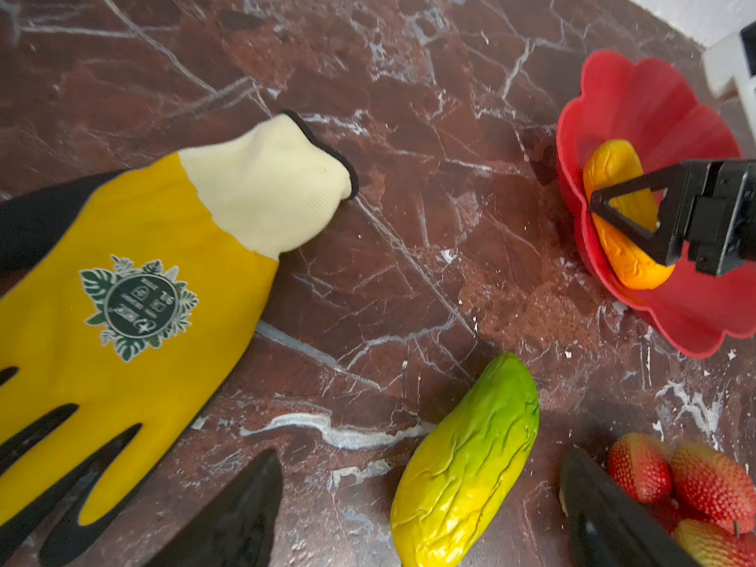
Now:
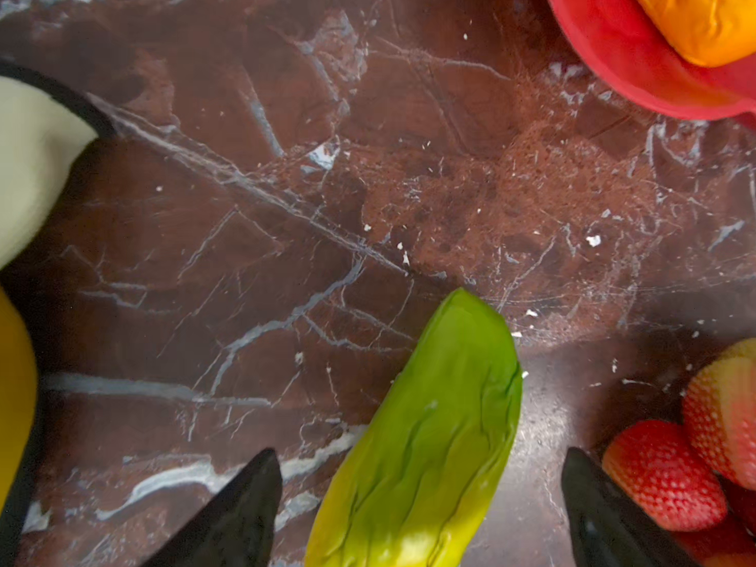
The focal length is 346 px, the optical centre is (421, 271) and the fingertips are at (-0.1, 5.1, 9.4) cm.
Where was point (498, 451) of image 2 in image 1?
[529, 442]
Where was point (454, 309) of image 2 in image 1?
[510, 360]
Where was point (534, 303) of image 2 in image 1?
[535, 379]
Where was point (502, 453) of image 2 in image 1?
[530, 444]
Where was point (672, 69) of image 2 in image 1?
[613, 281]
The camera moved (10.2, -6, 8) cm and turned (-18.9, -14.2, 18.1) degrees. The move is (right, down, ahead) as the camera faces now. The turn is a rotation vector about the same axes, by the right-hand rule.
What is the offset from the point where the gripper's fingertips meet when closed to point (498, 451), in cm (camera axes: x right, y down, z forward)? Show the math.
Match in image 1: (529, 442)
Lens distortion: small
Corrected for the turn = (529, 442) rotated by (18.9, 14.2, -18.1) degrees = (652, 274)
Disparity in y = 274 - 451 = -177 px
Pixels from centre = 274 - 271 = 3 px
Depth = (focal length × move down - pixels from centre × move ahead) / disparity = (346 × (-6) - 3 × 8) / (-177) = (-2076 - 24) / (-177) = -2100 / (-177) = 11.9 cm
Right of the camera ≈ 2.7 cm
Down from the camera ≈ 5.8 cm
Offset = (right, down, depth) - fingertips = (2.7, 5.8, 11.9) - (-0.1, 5.1, 9.4) = (2.8, 0.7, 2.5) cm
Between the fingers? no
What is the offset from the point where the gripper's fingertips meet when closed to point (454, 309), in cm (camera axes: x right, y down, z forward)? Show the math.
Match in image 1: (510, 360)
Lens distortion: small
Corrected for the turn = (510, 360) rotated by (18.9, 14.2, -18.1) degrees = (614, 199)
Disparity in x = 614 - 454 = 160 px
Pixels from centre = 614 - 421 = 193 px
Depth = (focal length × move right - pixels from centre × move ahead) / disparity = (346 × 10.2 - 193 × 8) / 160 = (3529.2 - 1544) / 160 = 1985.2 / 160 = 12.4 cm
Right of the camera = (x - centre x) × depth / focal length = (454 - 421) × 12.4 / 346 = 1.2 cm
Down from the camera = (y - centre y) × depth / focal length = (309 - 271) × 12.4 / 346 = 1.4 cm
Offset = (right, down, depth) - fingertips = (1.2, 1.4, 12.4) - (-0.1, 5.1, 9.4) = (1.3, -3.7, 3.0) cm
Between the fingers? no
